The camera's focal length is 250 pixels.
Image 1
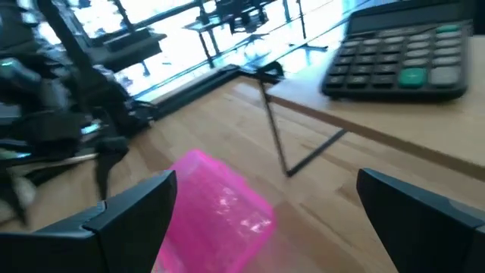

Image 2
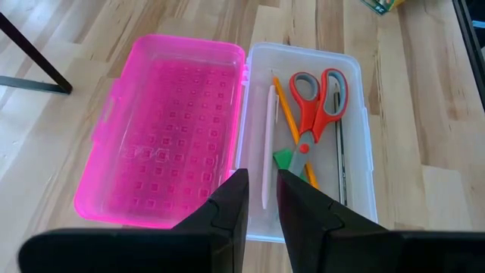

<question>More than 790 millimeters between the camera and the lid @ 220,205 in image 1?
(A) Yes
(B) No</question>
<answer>(B)</answer>
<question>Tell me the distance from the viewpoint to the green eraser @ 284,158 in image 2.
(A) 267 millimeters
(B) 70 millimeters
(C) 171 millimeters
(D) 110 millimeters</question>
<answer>(A)</answer>
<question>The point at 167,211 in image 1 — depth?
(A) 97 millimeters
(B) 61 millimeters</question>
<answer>(A)</answer>
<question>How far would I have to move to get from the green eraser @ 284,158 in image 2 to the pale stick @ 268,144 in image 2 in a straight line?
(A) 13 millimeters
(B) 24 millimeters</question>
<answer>(B)</answer>
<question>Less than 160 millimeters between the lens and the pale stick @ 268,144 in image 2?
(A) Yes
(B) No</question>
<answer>(B)</answer>
